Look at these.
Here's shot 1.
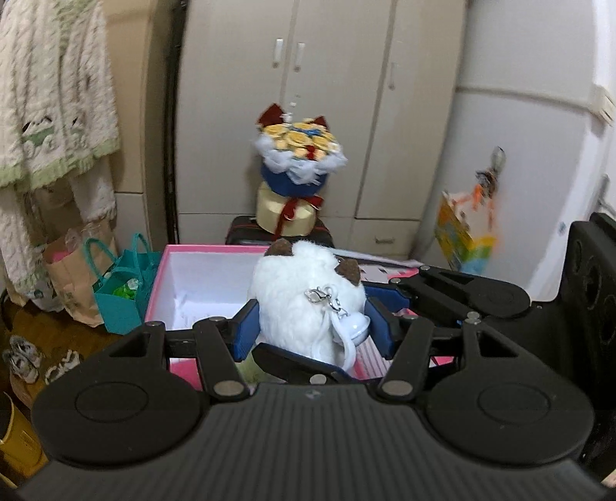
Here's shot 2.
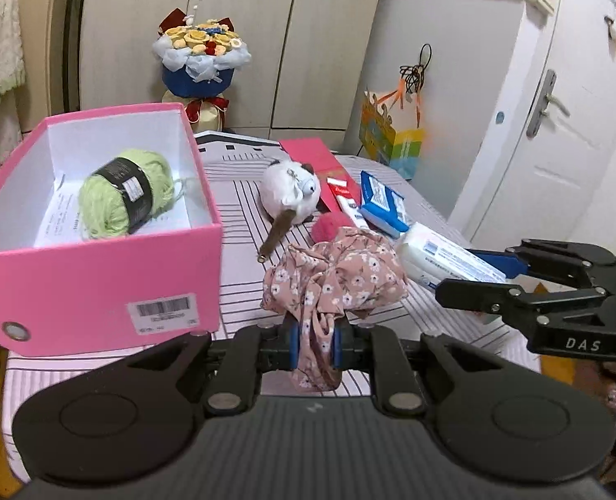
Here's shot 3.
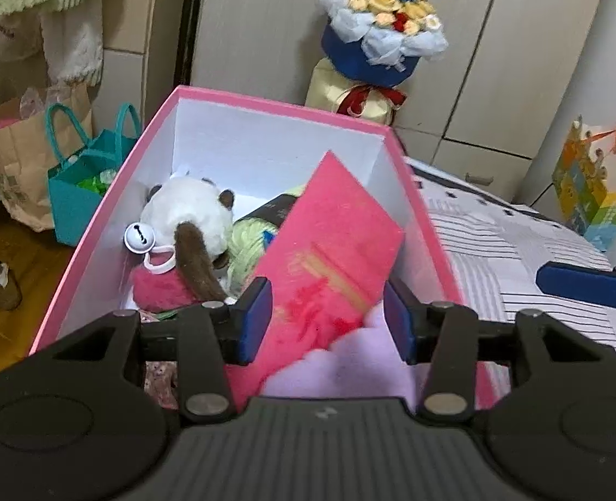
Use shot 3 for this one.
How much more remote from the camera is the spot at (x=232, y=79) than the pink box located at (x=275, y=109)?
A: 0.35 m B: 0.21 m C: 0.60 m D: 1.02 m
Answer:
C
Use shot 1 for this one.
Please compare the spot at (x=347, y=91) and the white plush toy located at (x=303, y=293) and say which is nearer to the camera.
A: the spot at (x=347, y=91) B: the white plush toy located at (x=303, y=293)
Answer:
B
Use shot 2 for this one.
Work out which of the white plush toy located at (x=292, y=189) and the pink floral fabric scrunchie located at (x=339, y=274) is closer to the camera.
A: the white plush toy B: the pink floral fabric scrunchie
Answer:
B
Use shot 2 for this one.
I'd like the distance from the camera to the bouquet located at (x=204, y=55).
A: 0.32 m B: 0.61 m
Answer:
B
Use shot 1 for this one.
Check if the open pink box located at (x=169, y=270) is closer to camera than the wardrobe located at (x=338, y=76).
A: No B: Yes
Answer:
B
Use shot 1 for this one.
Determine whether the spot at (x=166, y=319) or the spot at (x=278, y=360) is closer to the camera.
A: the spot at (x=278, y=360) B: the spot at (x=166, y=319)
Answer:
A
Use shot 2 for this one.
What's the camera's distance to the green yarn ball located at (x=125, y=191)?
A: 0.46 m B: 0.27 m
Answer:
B
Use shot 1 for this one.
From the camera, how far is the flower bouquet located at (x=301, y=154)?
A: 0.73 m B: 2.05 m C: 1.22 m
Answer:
A
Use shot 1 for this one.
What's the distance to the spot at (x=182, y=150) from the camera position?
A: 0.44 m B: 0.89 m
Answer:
B
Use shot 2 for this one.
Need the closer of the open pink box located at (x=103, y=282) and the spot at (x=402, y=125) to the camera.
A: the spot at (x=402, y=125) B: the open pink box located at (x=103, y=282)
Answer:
B
